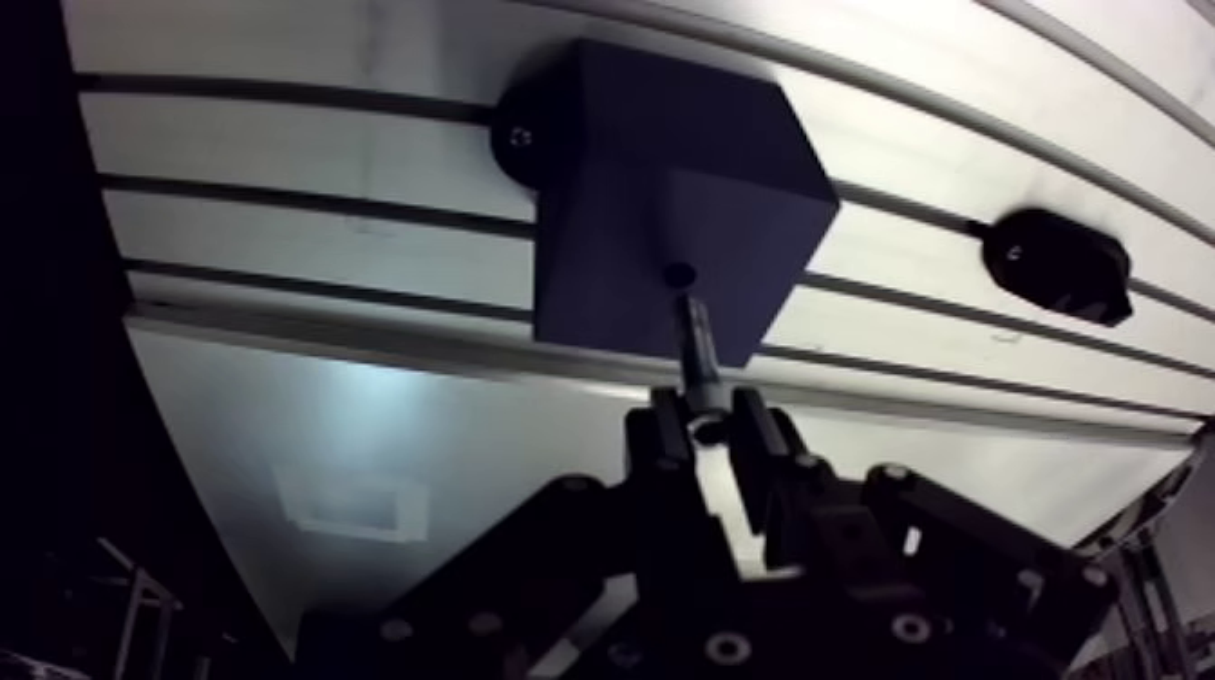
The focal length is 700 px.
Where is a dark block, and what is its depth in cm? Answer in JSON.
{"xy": [677, 176], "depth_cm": 17.6}
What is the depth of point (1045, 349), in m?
0.34
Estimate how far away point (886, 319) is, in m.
0.32
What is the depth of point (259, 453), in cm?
37.9
